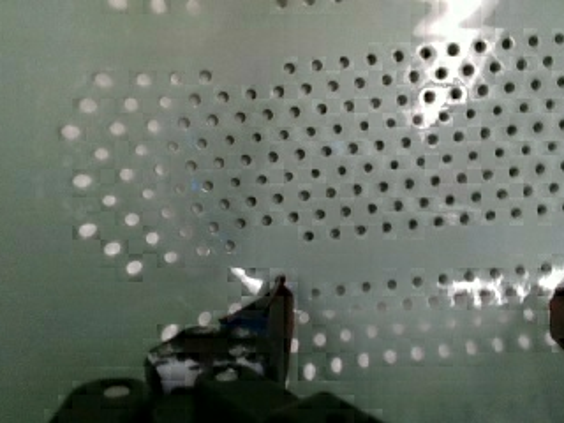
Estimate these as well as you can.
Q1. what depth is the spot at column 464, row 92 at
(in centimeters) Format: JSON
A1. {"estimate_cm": 17}

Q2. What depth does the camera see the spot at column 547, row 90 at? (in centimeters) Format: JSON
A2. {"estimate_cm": 17}

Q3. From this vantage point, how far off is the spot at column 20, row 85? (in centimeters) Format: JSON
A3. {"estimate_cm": 18}

